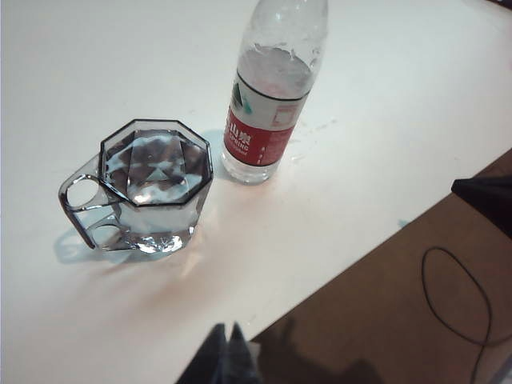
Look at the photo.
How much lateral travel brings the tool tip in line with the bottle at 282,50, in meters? 0.021 m to the right
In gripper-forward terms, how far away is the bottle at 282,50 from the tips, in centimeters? approximately 22.2 cm
